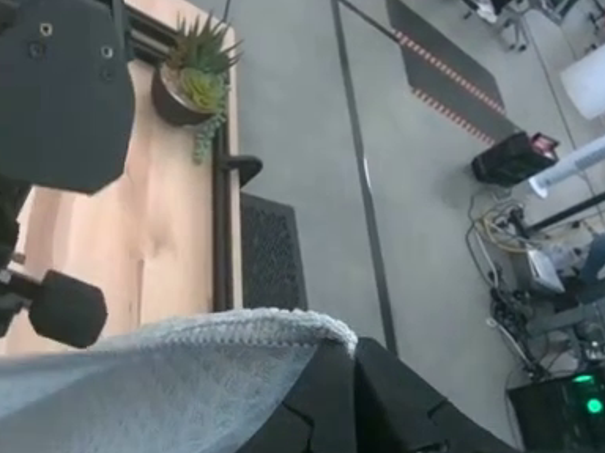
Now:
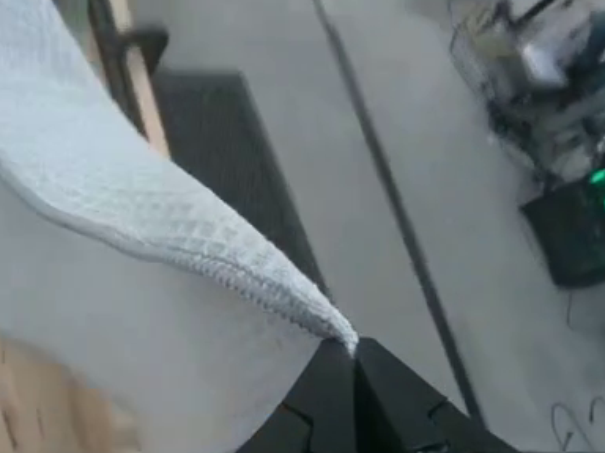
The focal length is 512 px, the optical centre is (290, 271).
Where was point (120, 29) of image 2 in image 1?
[231, 154]
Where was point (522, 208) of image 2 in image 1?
[509, 392]
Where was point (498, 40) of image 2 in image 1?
[509, 240]
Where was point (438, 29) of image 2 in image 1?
[458, 217]
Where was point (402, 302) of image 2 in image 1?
hidden
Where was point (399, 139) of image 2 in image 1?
[407, 299]
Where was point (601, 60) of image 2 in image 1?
[597, 277]
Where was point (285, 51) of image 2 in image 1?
[326, 202]
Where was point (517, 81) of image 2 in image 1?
[520, 278]
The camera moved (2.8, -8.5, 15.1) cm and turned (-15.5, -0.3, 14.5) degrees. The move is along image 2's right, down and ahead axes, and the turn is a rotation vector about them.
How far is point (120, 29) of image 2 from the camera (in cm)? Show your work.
In image 1: (231, 154)
Lens distortion: small
Corrected for the turn = (231, 154) rotated by (15.5, 0.3, -14.5) degrees = (179, 17)
Disparity in x = 179 - 120 = 59 px
Pixels from centre = 179 - 290 = -111 px
Depth = (focal length * move right - pixels from centre * move ahead) / disparity = (512 * 2.8 - (-111) * 15.1) / 59 = (1433.6 - (-1676.1)) / 59 = 3109.7 / 59 = 52.7 cm
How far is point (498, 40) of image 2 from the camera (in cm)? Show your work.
In image 1: (509, 240)
Lens distortion: small
Corrected for the turn = (509, 240) rotated by (15.5, 0.3, -14.5) degrees = (494, 36)
Disparity in x = 494 - 498 = -4 px, too small to triangulate
Depth by eye: about 291.2 cm
